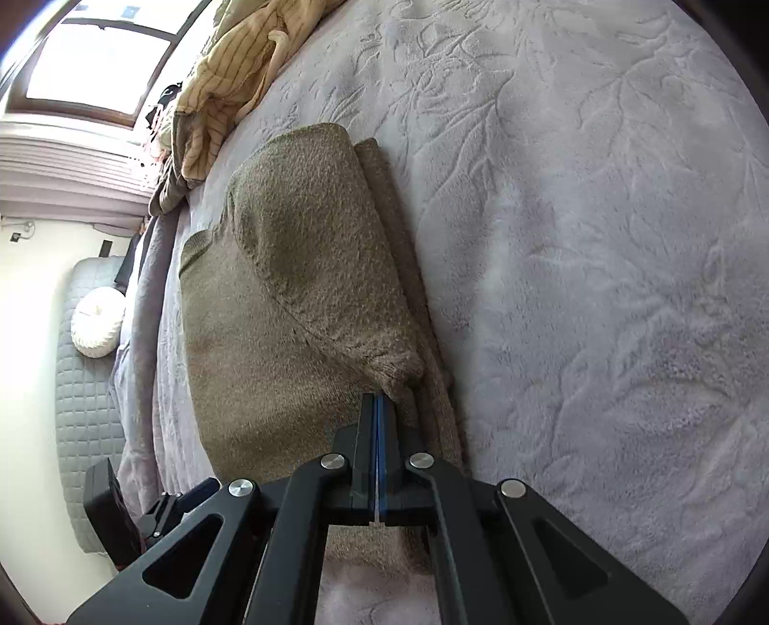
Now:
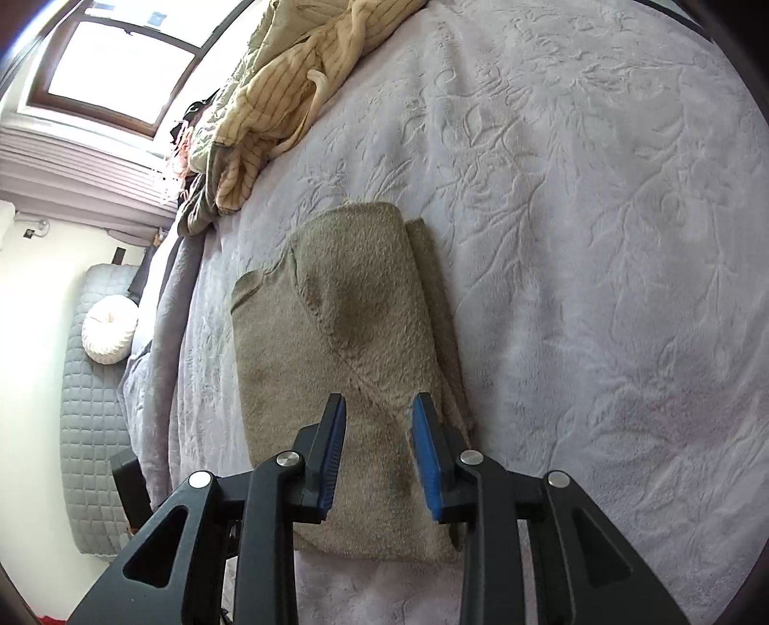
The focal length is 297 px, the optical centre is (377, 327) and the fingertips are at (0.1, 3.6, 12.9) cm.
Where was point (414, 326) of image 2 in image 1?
[369, 251]
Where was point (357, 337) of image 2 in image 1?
[297, 276]
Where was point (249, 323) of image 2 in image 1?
[195, 285]
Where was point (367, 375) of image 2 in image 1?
[312, 322]
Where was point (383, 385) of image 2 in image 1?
[334, 333]
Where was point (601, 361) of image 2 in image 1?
[621, 275]
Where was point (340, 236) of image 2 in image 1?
[276, 164]
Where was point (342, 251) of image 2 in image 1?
[279, 179]
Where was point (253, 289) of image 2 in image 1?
[202, 249]
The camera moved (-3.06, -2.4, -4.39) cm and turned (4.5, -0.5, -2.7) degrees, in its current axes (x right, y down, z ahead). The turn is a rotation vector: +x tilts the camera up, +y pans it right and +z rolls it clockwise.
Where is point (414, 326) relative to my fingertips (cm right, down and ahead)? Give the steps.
Same point in image 1: (369, 251)
Lens distortion: small
With the camera's turn undone = (369, 251) rotated by (-4.5, 0.5, 2.7) degrees = (375, 275)
Disparity in y = 275 - 326 = -51 px
Pixels from centre = 275 - 327 = -52 px
Depth = (focal length × move down - pixels from centre × move ahead) / disparity = (297 × (-2.4) - (-52) × (-4.39)) / (-51) = (-712.8 - 228.28) / (-51) = -941.08 / (-51) = 18.5 cm
Right of the camera = (x - centre x) × depth / focal length = (414 - 377) × 18.5 / 297 = 2.3 cm
Down from the camera = (y - centre y) × depth / focal length = (326 - 327) × 18.5 / 297 = -0.1 cm
From the fingertips = (right, down, depth) - fingertips = (2.3, -0.1, 18.5) - (0.1, 3.6, 12.9) = (2.2, -3.7, 5.6) cm
Between the fingers? no
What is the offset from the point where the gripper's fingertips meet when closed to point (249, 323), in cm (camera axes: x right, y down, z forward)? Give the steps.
Same point in image 1: (195, 285)
Lens distortion: too large to triangulate
Estimated depth ≈ 28.3 cm
Right of the camera ≈ -13.1 cm
Down from the camera ≈ -0.4 cm
From the fingertips = (right, down, depth) - fingertips = (-13.1, -0.4, 28.3) - (0.1, 3.6, 12.9) = (-13.2, -4.0, 15.4) cm
Between the fingers? no
